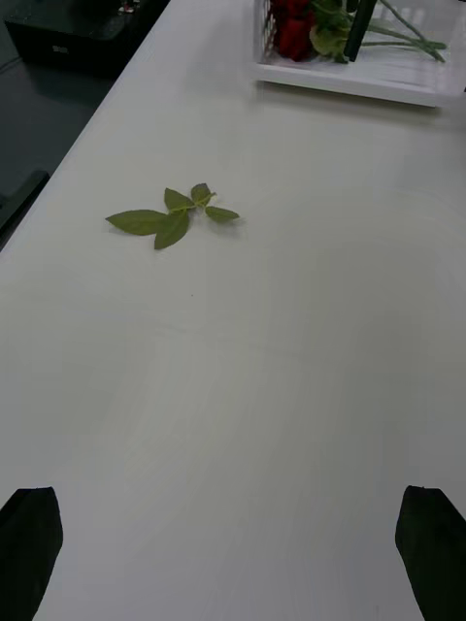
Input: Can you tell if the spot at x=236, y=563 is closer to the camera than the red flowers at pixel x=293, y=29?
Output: yep
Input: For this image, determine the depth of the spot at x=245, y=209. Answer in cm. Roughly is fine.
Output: Roughly 50 centimetres.
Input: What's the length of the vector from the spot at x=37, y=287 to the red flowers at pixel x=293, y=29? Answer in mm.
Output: Best guess: 572 millimetres.
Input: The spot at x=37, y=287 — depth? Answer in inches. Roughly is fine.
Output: 17 inches, roughly.
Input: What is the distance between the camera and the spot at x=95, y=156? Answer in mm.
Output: Estimated at 548 millimetres.
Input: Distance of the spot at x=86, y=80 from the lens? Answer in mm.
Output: About 1841 millimetres.
